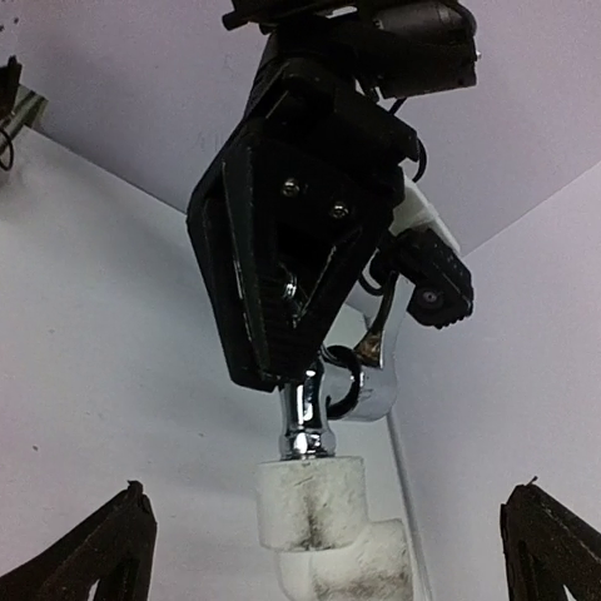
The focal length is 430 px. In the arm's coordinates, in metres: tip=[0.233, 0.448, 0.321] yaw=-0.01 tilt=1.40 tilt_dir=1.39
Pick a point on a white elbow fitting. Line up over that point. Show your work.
White elbow fitting: pixel (318, 520)
Spot straight below the gripper: (41, 583)
Error right in the picture ~ 0.017 m
Error up in the picture ~ 0.009 m
Picture right, in the arm's axes = (cos(yaw), sin(yaw)) = (cos(-0.01), sin(-0.01)) = (1.000, -0.010)
Picture up, in the arm's axes = (-sin(yaw), cos(yaw)) = (0.010, 1.000)
Move = error right * picture right + error up * picture up = 0.017 * (1.000, -0.010) + 0.009 * (0.010, 1.000) = (0.017, 0.009) m
Target = tip + move = (0.233, 0.448) + (0.017, 0.009) = (0.250, 0.457) m
Length of the move = sqrt(0.017**2 + 0.009**2) = 0.019 m
Lined up already (within 0.02 m)? 0.019 < 0.02, so yes
